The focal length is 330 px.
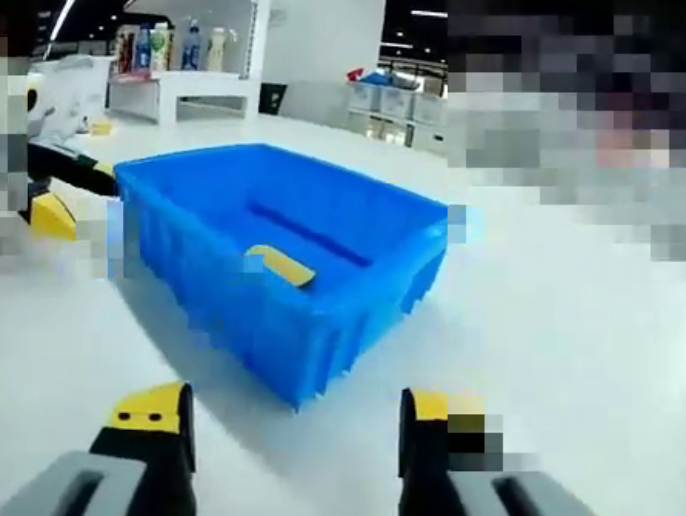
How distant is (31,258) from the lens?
18.8 cm

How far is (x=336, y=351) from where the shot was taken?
144 mm

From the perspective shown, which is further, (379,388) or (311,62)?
(311,62)

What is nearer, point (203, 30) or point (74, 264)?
point (74, 264)

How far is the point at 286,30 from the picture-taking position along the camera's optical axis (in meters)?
2.368

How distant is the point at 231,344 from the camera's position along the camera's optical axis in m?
0.168

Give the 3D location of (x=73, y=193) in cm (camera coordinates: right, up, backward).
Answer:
(-35.3, 8.1, -31.3)

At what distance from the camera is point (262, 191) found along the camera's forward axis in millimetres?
332

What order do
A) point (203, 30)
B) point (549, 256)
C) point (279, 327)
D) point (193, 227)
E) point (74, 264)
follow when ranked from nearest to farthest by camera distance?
1. point (279, 327)
2. point (193, 227)
3. point (74, 264)
4. point (549, 256)
5. point (203, 30)

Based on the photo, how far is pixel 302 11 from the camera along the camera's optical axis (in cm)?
223.9

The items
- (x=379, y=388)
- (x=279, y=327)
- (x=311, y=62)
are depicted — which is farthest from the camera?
(x=311, y=62)

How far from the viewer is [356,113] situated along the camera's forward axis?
2521mm

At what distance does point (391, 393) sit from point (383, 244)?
0.130 metres

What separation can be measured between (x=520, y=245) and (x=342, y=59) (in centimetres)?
292.0

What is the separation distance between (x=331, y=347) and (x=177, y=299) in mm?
124

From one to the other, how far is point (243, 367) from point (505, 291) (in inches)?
9.60

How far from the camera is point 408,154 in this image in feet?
2.794

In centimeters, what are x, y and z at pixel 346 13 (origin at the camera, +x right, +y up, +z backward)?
(10.8, 230.3, -245.1)

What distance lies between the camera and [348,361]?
167mm

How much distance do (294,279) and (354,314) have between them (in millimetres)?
103

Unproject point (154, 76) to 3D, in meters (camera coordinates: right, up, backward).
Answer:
(-0.539, 0.530, -0.723)

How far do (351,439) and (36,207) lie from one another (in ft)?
0.862

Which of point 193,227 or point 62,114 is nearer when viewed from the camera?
point 193,227
